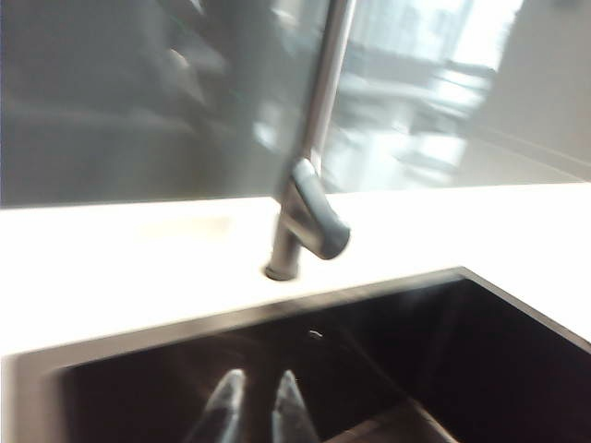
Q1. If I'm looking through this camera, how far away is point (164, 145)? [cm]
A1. 41.0 cm.

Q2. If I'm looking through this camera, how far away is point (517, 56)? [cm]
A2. 66.1 cm.

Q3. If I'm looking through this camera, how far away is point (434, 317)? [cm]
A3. 52.6 cm.

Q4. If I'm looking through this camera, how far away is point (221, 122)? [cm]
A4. 43.2 cm.

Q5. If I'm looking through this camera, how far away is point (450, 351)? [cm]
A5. 54.6 cm.

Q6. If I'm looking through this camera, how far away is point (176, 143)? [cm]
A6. 41.6 cm.

